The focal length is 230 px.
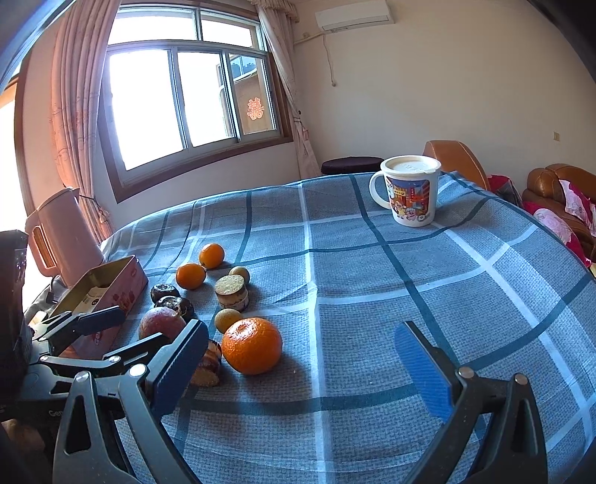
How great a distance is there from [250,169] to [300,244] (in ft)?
5.566

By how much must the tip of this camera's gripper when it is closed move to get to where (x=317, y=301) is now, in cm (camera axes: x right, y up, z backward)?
(1.5, -0.8, -8.9)

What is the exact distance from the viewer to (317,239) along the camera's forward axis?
341 millimetres

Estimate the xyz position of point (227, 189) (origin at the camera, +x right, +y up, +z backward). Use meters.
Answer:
(-0.562, 0.513, -1.638)

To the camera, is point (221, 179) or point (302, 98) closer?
point (221, 179)

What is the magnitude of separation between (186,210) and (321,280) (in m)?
0.366

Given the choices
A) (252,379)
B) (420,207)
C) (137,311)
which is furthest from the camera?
(420,207)

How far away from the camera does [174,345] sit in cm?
8.4

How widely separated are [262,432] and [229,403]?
0.115ft

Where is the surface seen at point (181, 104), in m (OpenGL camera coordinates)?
(-0.828, 1.061, -1.176)

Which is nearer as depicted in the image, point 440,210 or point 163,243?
point 440,210

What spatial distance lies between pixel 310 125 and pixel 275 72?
0.762 m

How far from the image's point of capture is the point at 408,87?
159.6 cm

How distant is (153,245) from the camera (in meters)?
0.423

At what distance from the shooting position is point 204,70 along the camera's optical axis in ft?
4.120

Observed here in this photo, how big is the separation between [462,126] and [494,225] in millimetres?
2202

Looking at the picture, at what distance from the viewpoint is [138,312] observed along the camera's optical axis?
246mm

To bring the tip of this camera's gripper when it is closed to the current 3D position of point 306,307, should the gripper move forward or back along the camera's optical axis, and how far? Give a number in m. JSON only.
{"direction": "forward", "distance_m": 0.088}

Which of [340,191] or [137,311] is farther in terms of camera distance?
[340,191]

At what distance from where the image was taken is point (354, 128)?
2119 millimetres

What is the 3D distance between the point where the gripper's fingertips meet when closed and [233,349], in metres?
0.061

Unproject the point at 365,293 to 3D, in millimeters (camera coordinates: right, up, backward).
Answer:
(67, -38, -224)

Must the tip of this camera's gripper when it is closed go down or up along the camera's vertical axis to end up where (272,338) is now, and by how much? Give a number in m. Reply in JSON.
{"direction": "down", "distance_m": 0.023}

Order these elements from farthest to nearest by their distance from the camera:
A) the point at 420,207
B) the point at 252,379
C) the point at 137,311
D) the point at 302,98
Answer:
the point at 302,98 > the point at 420,207 > the point at 137,311 > the point at 252,379

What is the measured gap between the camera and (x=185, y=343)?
87mm

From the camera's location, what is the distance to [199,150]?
1405 mm

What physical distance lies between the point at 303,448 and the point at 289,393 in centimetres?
4.5
